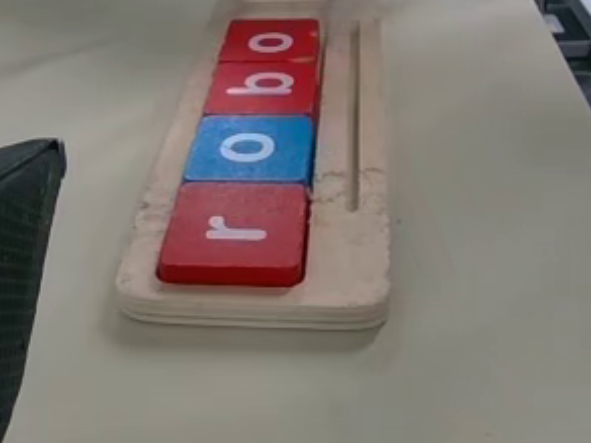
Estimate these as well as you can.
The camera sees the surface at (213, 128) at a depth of 21.4 centimetres.
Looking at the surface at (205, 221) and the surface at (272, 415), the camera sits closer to the surface at (272, 415).
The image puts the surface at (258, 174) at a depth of 19.7 centimetres.
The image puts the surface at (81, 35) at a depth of 28.2 centimetres.
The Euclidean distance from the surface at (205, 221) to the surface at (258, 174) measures 2.0 centimetres.
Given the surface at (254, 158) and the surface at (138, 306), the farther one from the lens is the surface at (254, 158).
